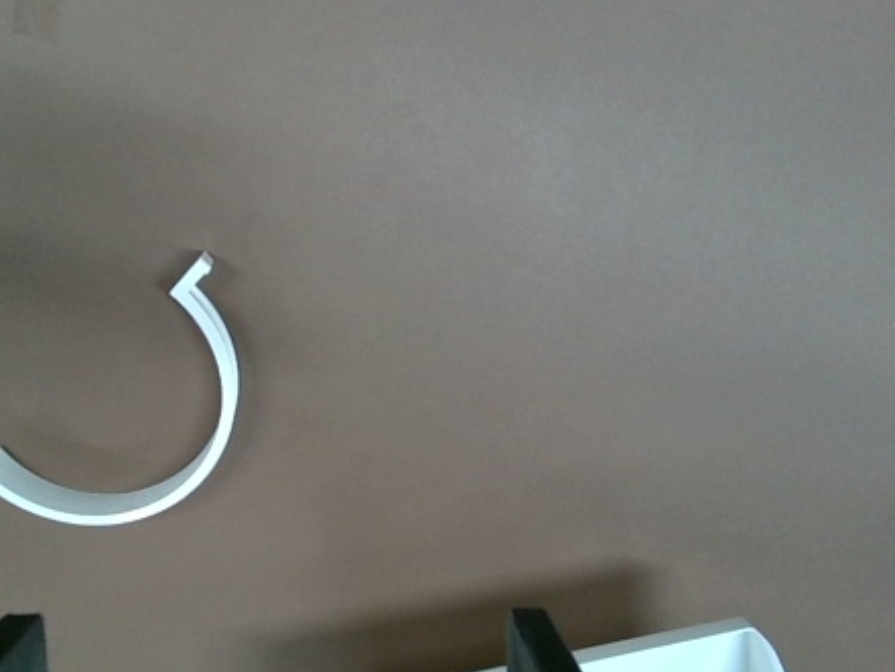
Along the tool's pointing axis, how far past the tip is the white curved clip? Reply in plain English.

I'd say 27.5 centimetres.

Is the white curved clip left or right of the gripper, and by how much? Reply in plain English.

Probably 17.1 centimetres left.

